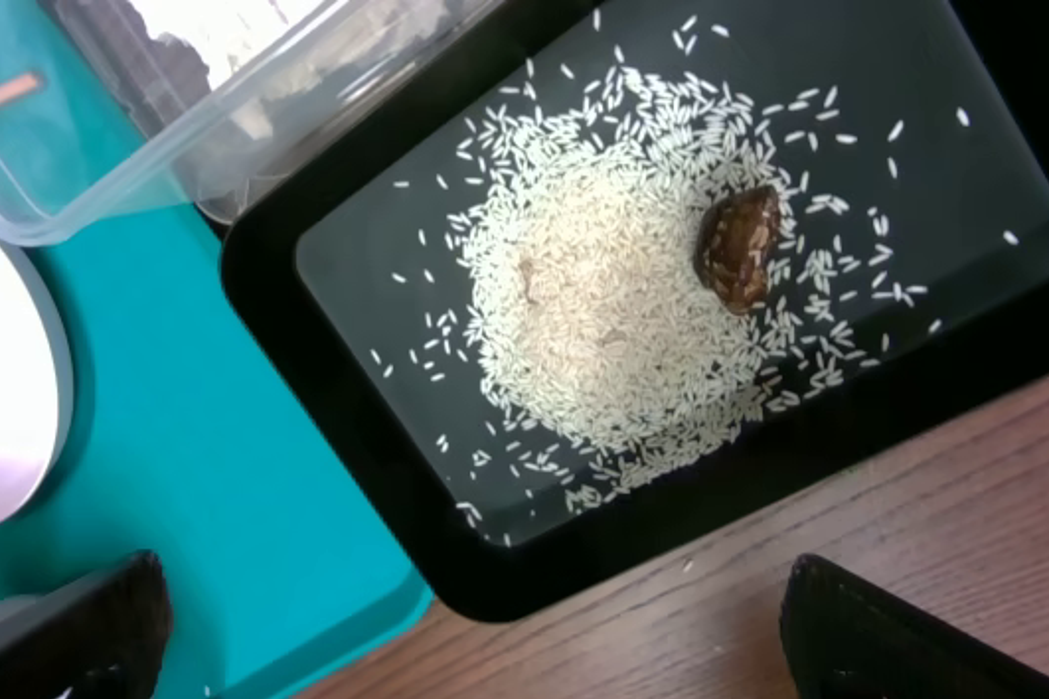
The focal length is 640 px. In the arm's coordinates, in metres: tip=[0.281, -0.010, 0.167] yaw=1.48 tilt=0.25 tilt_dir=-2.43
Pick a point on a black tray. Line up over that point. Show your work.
Black tray: at (1042, 48)
Going straight down, the gripper lands at: (550, 333)
Error right in the picture ≈ 0.146 m
Error up in the picture ≈ 0.098 m
Picture right, in the arm's axes = (cos(yaw), sin(yaw)) = (cos(1.48), sin(1.48)) = (0.091, 0.996)
Picture up, in the arm's axes = (-sin(yaw), cos(yaw)) = (-0.996, 0.091)
Move = error right · picture right + error up · picture up = 0.146 · (0.091, 0.996) + 0.098 · (-0.996, 0.091) = (-0.084, 0.154) m
New position = tip + move = (0.281, -0.010) + (-0.084, 0.154) = (0.197, 0.144) m
Length of the move = √((-0.084)² + 0.154²) = 0.175 m
Lined up before the move (within 0.02 m)? 0.175 ≥ 0.02, so no
